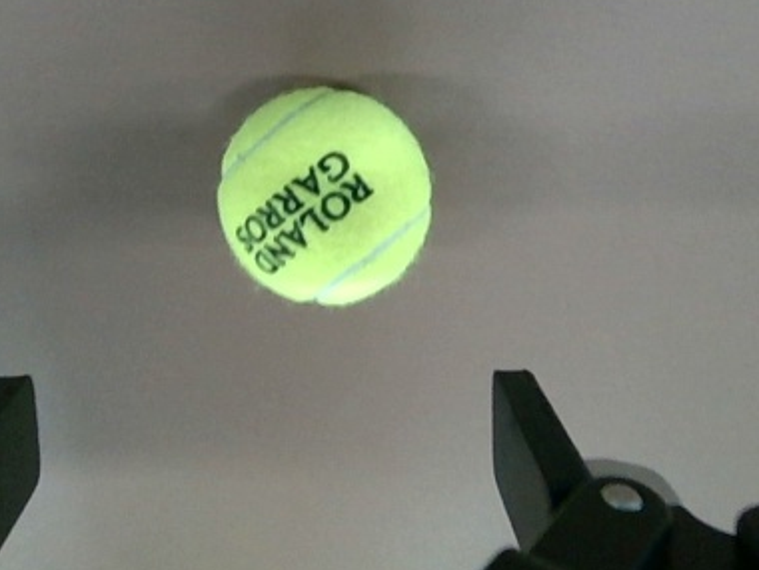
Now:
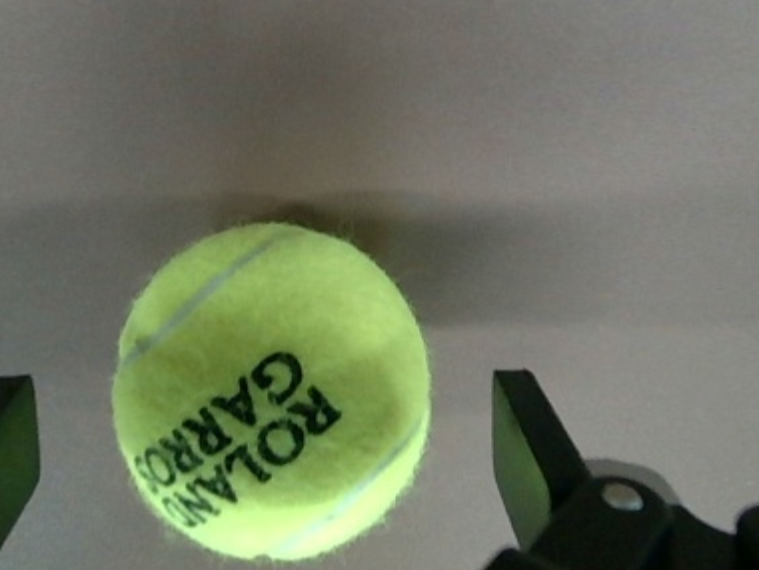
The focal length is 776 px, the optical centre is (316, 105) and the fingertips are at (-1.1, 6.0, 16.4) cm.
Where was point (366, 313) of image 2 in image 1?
[389, 138]
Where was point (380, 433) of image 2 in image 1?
[399, 209]
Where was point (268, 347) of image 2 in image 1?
[327, 149]
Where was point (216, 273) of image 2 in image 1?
[290, 111]
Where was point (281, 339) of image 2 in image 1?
[335, 146]
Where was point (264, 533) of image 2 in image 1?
[323, 270]
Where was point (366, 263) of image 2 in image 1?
[390, 112]
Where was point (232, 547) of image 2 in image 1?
[298, 293]
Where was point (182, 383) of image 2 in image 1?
[271, 172]
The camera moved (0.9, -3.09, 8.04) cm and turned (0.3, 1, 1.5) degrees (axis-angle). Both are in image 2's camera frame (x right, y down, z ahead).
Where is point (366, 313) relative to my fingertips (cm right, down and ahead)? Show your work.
Match in image 1: (389, 138)
Lens distortion: small
With the camera's turn undone = (389, 138) rotated by (-0.3, -1, -1.5) degrees = (376, 140)
Parallax in y = 140 - 313 = -173 px
Pixels from centre = 140 - 105 = 35 px
Depth = (focal length * move down - pixels from centre * move ahead) / parallax = (776 * (-3.09) - 35 * 8.04) / (-173) = (-2397.84 - 281.4) / (-173) = -2679.24 / (-173) = 15.5 cm
Right of the camera = (x - centre x) * depth / focal length = (366 - 316) * 15.5 / 776 = 1.0 cm
Down from the camera = (y - centre y) * depth / focal length = (313 - 105) * 15.5 / 776 = 4.2 cm
From the fingertips = (right, down, depth) - fingertips = (1.0, 4.2, 15.5) - (-1.1, 6.0, 16.4) = (2.1, -1.8, -0.9) cm
Between the fingers? no
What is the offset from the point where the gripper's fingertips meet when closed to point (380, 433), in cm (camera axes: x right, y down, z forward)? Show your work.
Match in image 1: (399, 209)
Lens distortion: small
With the camera's turn undone = (399, 209) rotated by (-0.3, -1, -1.5) degrees = (388, 211)
Parallax in y = 211 - 433 = -222 px
Pixels from centre = 211 - 105 = 106 px
Depth = (focal length * move down - pixels from centre * move ahead) / parallax = (776 * (-3.09) - 106 * 8.04) / (-222) = (-2397.84 - 852.24) / (-222) = -3250.08 / (-222) = 14.6 cm
Right of the camera = (x - centre x) * depth / focal length = (380 - 316) * 14.6 / 776 = 1.2 cm
Down from the camera = (y - centre y) * depth / focal length = (433 - 105) * 14.6 / 776 = 6.2 cm
From the fingertips = (right, down, depth) - fingertips = (1.2, 6.2, 14.6) - (-1.1, 6.0, 16.4) = (2.3, 0.2, -1.8) cm
Between the fingers? maybe
